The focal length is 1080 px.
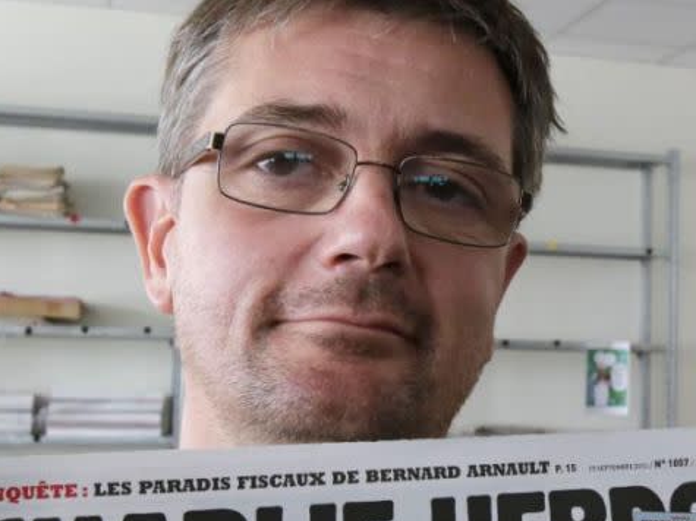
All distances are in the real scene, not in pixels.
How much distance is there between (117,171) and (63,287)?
503 millimetres

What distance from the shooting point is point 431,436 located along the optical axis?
881mm

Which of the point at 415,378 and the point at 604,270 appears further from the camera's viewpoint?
the point at 604,270

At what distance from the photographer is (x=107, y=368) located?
430cm

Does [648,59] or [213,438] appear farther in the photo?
[648,59]

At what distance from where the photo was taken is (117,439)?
13.1 ft

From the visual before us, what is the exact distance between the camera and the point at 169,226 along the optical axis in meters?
1.04

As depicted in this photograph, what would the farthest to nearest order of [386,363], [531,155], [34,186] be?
[34,186]
[531,155]
[386,363]

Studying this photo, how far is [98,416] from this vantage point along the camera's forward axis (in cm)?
398

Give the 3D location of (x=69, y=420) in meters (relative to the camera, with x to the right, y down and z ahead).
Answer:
(-0.99, 0.58, 3.97)

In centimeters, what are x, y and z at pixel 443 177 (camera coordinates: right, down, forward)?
(8, -7, 91)

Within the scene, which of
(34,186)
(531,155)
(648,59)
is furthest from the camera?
(648,59)

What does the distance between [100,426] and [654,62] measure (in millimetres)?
2877

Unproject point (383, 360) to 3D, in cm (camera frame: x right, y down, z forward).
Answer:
(3, 8, 84)

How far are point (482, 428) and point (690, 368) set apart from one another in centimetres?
106

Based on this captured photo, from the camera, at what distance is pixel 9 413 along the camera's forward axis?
154 inches

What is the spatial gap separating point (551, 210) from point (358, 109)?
3906 mm

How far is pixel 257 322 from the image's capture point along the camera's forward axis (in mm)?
869

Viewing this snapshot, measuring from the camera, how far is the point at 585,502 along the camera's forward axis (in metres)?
0.71

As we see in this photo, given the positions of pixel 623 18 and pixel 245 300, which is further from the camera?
pixel 623 18

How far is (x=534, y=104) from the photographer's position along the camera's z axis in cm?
104

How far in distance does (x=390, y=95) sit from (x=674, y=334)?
384cm
